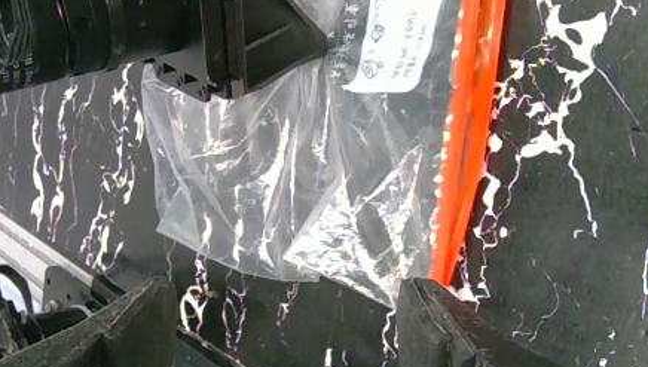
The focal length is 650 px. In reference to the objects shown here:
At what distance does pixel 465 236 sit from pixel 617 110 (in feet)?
0.300

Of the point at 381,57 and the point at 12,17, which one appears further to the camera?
the point at 381,57

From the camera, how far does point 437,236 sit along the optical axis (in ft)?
1.055

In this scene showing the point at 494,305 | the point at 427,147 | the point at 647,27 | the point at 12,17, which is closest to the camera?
the point at 12,17

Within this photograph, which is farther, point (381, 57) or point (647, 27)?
point (381, 57)

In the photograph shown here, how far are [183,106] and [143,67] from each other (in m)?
0.060

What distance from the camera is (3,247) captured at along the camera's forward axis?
0.688 metres

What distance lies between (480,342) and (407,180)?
250 millimetres

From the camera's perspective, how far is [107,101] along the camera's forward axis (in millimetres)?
542

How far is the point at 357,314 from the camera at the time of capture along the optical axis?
0.369 meters

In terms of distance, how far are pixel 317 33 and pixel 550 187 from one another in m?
0.157

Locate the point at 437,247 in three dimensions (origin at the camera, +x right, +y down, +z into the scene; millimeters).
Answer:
(57, 32, 321)

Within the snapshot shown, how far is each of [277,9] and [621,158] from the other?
185mm

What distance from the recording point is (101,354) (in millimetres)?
95

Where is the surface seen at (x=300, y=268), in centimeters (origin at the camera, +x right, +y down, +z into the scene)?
(-1.4, 5.3, 39.8)

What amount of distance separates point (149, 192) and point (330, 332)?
0.670 feet

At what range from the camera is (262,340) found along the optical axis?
0.422 m

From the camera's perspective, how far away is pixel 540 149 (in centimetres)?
29.8

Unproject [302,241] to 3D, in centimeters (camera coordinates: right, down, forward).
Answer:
(-1.3, 3.6, 39.7)

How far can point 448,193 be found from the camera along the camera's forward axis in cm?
31.6

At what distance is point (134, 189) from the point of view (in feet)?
1.700

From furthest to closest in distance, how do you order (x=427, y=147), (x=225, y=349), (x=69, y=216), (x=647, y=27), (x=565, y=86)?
(x=69, y=216), (x=225, y=349), (x=427, y=147), (x=565, y=86), (x=647, y=27)

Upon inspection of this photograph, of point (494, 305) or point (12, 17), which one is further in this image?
point (494, 305)
